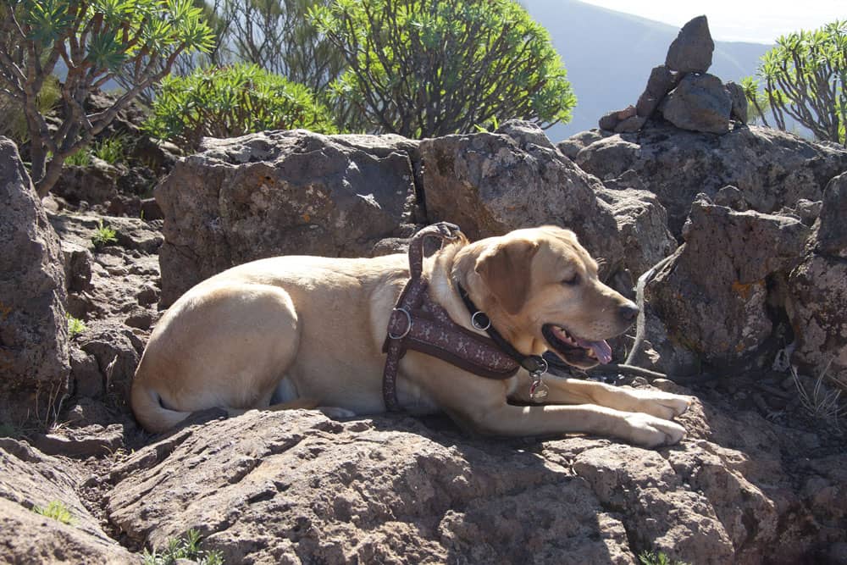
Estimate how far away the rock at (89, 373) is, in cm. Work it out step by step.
Edges: (78, 348), (85, 398)
True span ≈ 28.2 cm
Span in the image = √((85 - 78)² + (398 - 348)²) = 50 px
Focal length ≈ 760 px
Depth = focal length × true span / span in the image = 760 × 28.2 / 50 = 428.6 cm
